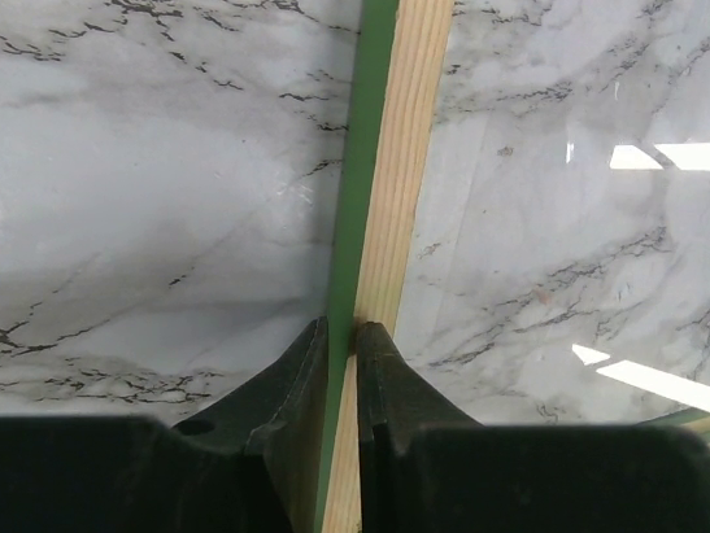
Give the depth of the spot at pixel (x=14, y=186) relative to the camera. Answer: 4.8 inches
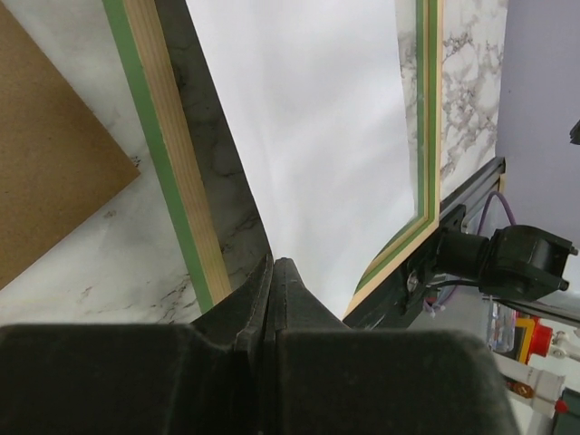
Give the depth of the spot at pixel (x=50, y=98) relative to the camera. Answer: 5.9 inches
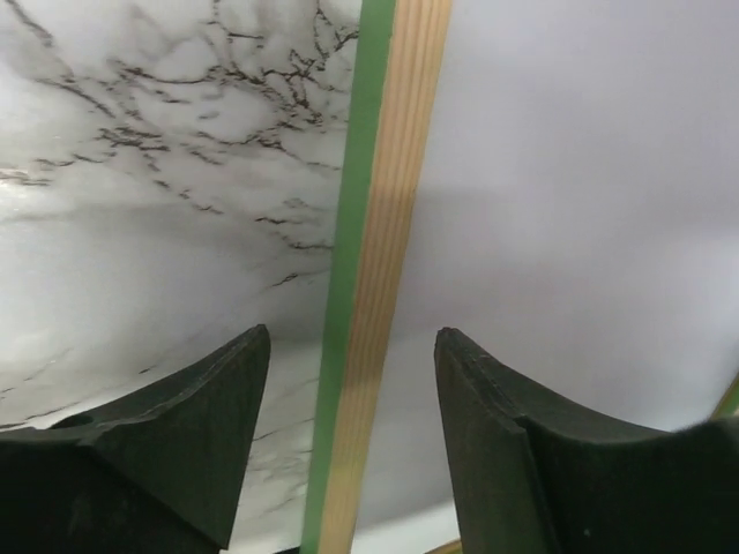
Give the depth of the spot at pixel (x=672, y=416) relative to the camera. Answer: 12.7 inches
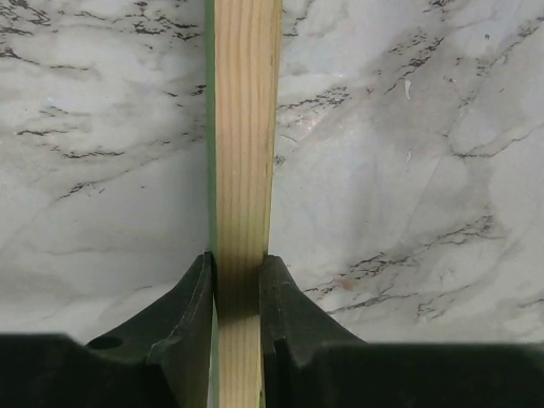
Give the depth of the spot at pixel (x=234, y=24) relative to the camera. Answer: 4.4 inches
